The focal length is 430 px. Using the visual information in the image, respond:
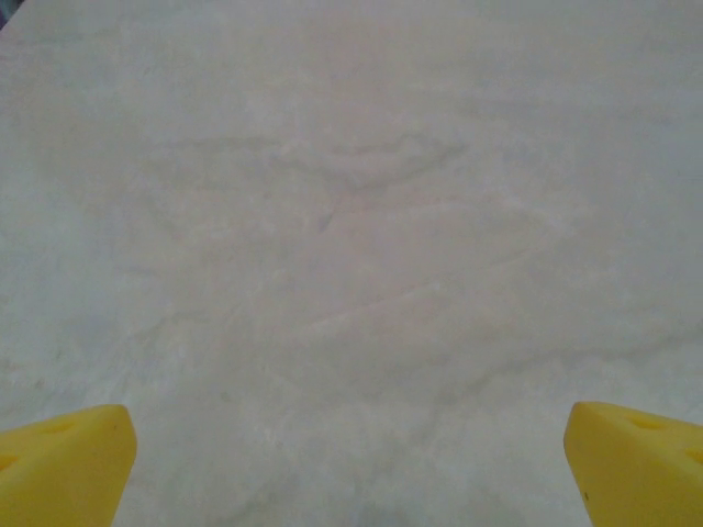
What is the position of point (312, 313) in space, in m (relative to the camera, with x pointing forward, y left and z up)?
(0.179, 0.014, -0.020)

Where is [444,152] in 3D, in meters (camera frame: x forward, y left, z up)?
(0.223, -0.051, 0.059)

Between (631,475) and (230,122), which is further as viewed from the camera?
(230,122)

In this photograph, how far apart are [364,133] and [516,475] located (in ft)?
0.58

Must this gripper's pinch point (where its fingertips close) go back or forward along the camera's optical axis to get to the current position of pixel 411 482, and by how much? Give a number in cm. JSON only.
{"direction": "forward", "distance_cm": 5.0}

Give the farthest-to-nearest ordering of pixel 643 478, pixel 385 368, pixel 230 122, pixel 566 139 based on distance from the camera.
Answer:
pixel 230 122
pixel 566 139
pixel 385 368
pixel 643 478

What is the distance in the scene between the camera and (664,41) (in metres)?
0.26

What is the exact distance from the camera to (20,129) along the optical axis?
0.26 meters

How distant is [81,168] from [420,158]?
0.605 feet

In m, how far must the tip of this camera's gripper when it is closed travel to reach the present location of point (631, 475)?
0.05

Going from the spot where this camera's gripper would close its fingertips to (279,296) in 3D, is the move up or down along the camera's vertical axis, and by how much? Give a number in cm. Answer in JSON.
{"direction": "up", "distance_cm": 2.2}

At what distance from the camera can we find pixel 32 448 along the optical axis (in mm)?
71

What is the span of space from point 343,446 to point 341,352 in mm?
34

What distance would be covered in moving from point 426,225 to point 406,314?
4.6 cm

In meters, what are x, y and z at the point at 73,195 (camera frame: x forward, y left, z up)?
(0.224, 0.143, 0.036)

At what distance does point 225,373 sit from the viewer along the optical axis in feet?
0.55

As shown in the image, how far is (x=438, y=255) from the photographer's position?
0.622ft

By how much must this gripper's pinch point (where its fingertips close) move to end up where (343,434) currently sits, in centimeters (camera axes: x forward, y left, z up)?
(6.0, 0.1, -2.5)

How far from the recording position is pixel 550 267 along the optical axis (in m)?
0.18

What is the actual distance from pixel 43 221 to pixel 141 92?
10.4 centimetres

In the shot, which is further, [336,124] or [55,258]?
[336,124]

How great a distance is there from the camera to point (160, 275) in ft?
0.64

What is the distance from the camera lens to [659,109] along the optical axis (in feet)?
0.76

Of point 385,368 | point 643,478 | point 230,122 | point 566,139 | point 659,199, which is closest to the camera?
point 643,478

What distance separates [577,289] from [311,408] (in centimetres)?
11.7

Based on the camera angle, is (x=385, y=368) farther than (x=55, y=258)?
No

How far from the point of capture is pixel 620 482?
3.00 inches
